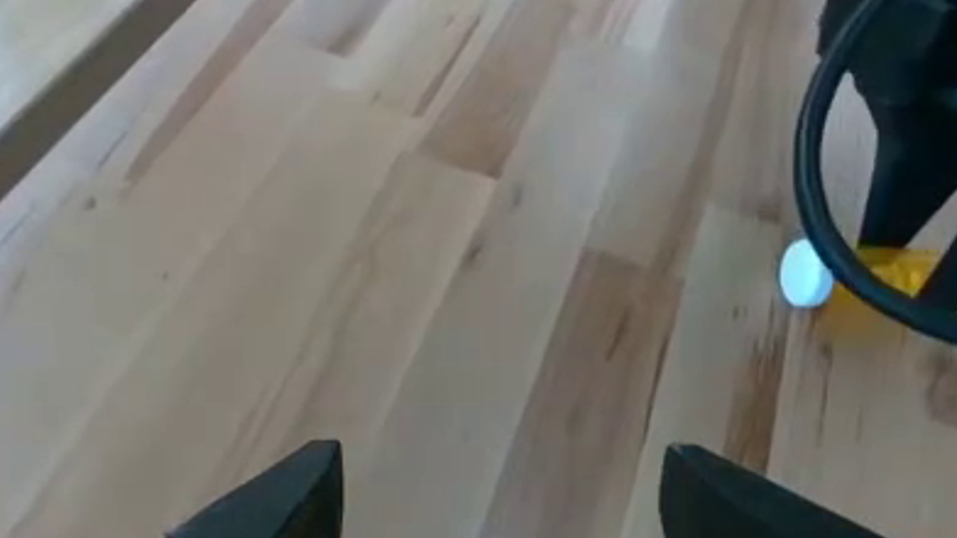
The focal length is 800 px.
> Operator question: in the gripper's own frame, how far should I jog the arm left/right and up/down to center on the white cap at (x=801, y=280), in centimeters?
Move 13.4 cm right and 3.0 cm down.
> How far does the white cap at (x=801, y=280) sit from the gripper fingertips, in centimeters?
25.6 cm from the fingertips.
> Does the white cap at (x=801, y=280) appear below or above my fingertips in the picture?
The white cap at (x=801, y=280) appears above the fingertips in the picture.
